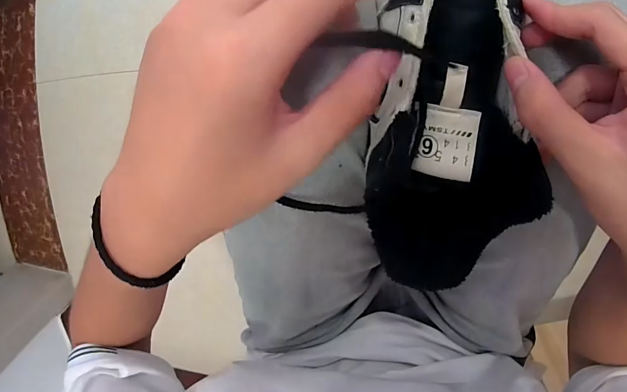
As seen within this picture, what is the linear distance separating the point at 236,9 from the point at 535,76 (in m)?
0.121

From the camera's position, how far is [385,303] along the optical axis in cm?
38.9

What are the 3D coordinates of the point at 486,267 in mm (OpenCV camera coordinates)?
(130, 54, 276)

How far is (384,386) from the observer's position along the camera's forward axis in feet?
0.924

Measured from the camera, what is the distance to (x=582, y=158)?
135 millimetres

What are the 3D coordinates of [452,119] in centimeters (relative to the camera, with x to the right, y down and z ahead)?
(7.3, -4.0, 19.7)

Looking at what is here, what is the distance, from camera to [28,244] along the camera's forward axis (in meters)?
0.998

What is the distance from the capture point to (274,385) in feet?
0.903

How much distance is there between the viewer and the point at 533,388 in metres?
0.264

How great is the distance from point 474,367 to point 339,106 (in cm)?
30.8

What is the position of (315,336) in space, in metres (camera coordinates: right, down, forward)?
(0.001, 0.133, 0.362)

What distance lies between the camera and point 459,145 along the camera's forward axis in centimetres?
19.9

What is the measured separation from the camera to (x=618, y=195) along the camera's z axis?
12.9cm

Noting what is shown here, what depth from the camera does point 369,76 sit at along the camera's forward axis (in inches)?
5.75
